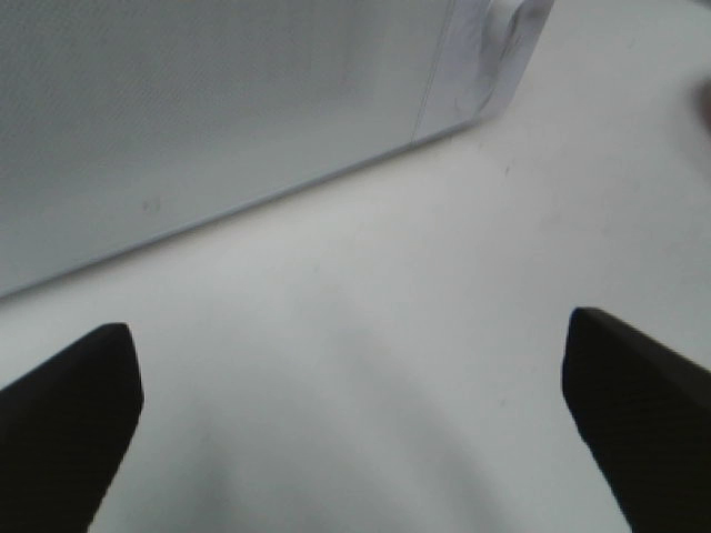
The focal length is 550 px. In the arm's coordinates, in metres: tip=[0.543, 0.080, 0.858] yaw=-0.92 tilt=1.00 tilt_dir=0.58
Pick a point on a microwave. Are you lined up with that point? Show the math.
Microwave: pixel (157, 117)
Where the gripper would land if it went straight down: (315, 495)
Offset right in the image ≈ -0.071 m
Offset up in the image ≈ 0.115 m
Image right, in the arm's axes = (cos(yaw), sin(yaw)) = (cos(-0.92), sin(-0.92)) = (0.606, -0.796)
Image up, in the arm's axes = (-sin(yaw), cos(yaw)) = (0.796, 0.606)
Move = offset right × image right + offset up × image up = -0.071 × (0.606, -0.796) + 0.115 × (0.796, 0.606) = (0.049, 0.126) m
New position = tip + move = (0.543, 0.080) + (0.049, 0.126) = (0.592, 0.206) m
Length of the move = √(0.049² + 0.126²) = 0.135 m
Lined up (within 0.02 m)? 0.135 ≥ 0.02, so no
